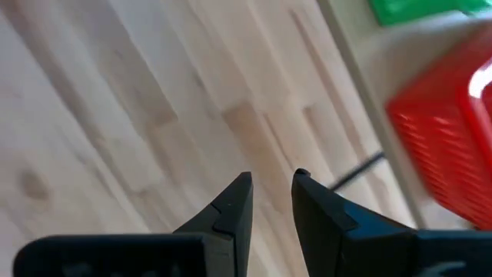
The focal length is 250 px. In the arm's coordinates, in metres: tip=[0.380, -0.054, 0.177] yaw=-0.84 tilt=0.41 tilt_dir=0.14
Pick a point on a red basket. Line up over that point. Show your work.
Red basket: pixel (446, 146)
Going straight down, the gripper lands at: (222, 152)
Offset right in the image: about 0.103 m
Offset up in the image: about 0.014 m
Image right, in the arm's axes = (cos(yaw), sin(yaw)) = (cos(-0.84), sin(-0.84)) = (0.667, -0.745)
Image up, in the arm's axes = (-sin(yaw), cos(yaw)) = (0.745, 0.667)
Move = offset right * image right + offset up * image up = 0.103 * (0.667, -0.745) + 0.014 * (0.745, 0.667) = (0.079, -0.067) m
New position = tip + move = (0.380, -0.054) + (0.079, -0.067) = (0.459, -0.121) m
Length of the move = sqrt(0.079^2 + (-0.067)^2) = 0.104 m
Lined up to begin with (within 0.02 m)? 0.104 >= 0.02, so no
